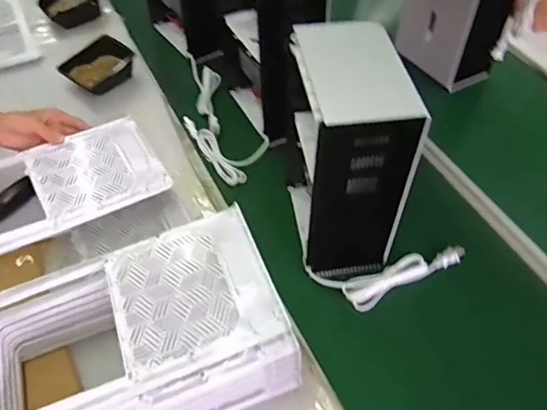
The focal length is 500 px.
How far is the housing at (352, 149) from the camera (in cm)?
75.8
